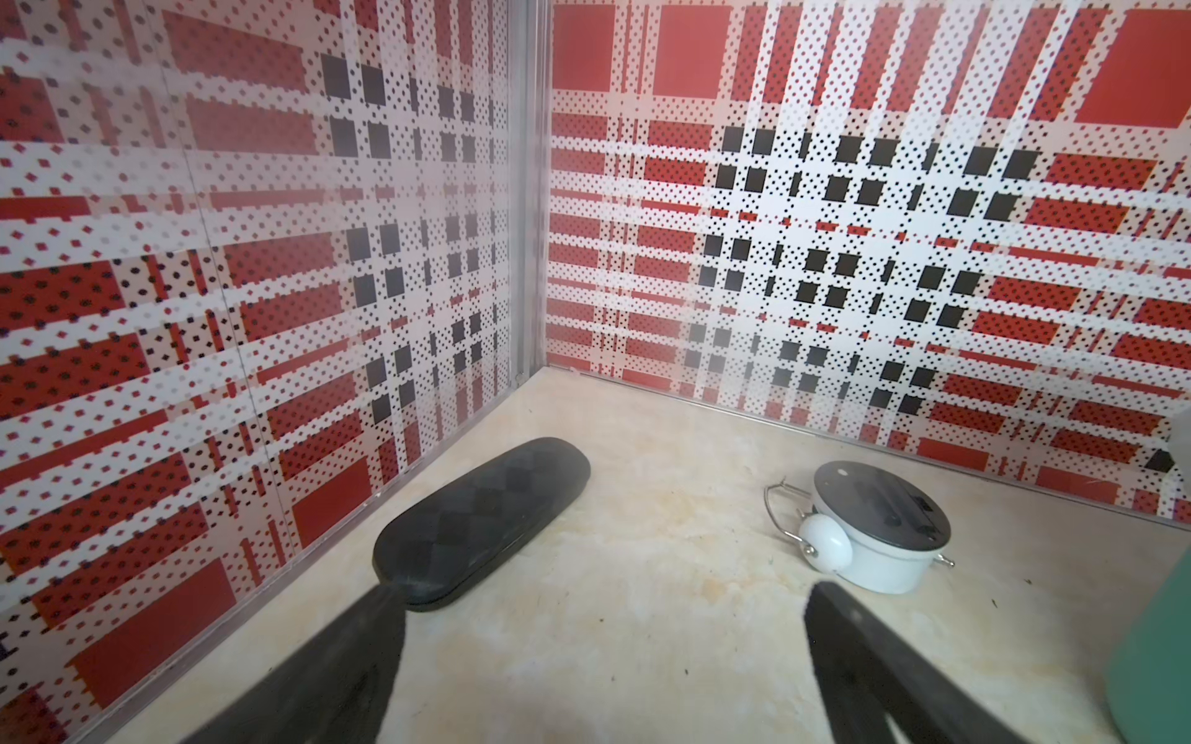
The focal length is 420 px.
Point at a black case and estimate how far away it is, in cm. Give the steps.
Position in the image: (469, 525)
Opposite edges: (455, 481), (510, 554)
Span in pixels = √((510 - 455)² + (554 - 481)²) = 91 px
Physical span ≈ 6.0 cm
Distance = focal length · physical span / span in pixels = 420 · 6.0 / 91 = 27.7 cm
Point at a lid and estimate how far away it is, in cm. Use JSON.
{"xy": [878, 502], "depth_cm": 30.4}
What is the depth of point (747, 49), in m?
0.400
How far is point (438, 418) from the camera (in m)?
0.455
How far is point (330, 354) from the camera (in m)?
0.315
